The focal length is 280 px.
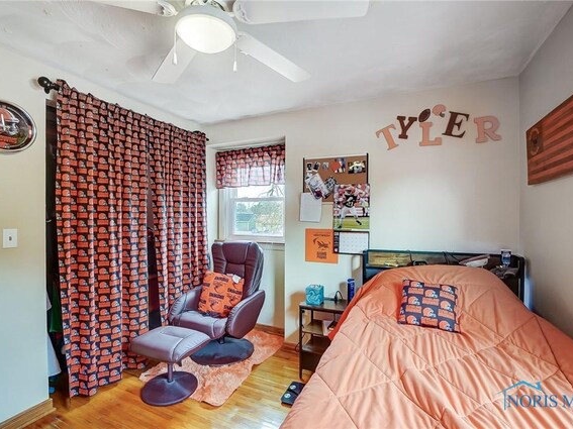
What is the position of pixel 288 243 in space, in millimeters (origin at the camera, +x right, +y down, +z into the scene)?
(21, 300, 2814)

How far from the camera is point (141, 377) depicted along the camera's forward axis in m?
2.25

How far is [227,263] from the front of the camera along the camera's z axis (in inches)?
117

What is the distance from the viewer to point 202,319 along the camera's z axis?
2.45 meters

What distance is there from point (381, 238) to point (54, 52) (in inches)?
108

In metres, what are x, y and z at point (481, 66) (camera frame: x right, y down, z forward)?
(1.39, -1.05, 1.95)

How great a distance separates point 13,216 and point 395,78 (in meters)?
2.83

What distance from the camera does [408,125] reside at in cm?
238

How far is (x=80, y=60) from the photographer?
1873mm

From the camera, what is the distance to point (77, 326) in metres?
2.03

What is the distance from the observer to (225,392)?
2.05 metres

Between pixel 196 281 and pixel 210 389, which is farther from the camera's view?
pixel 196 281

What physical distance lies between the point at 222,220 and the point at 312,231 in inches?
52.2

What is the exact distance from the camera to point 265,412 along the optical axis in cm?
187

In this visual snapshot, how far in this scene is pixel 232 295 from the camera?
8.93ft

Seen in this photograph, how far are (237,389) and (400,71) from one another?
106 inches

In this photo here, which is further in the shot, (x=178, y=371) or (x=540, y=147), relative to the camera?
(x=178, y=371)

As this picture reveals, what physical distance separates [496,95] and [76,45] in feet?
9.78

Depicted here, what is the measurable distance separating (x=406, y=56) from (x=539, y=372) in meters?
1.88

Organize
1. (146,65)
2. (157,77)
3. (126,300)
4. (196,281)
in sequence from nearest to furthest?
1. (157,77)
2. (146,65)
3. (126,300)
4. (196,281)

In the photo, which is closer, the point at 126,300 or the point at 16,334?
the point at 16,334

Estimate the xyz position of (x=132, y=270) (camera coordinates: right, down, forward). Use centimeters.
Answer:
(-129, 47, 232)

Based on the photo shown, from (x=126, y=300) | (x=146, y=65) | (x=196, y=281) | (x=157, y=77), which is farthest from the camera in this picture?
(x=196, y=281)
